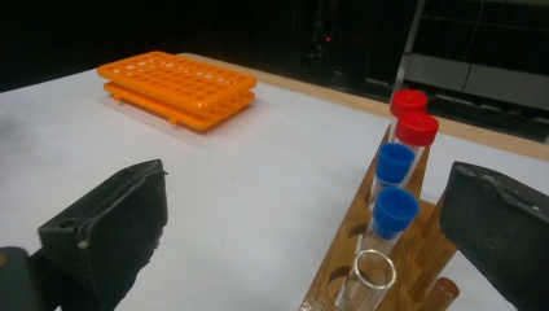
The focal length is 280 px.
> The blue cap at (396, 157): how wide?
Around 1.5 centimetres across.
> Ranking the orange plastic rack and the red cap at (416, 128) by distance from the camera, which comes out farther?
The orange plastic rack, it's more distant.
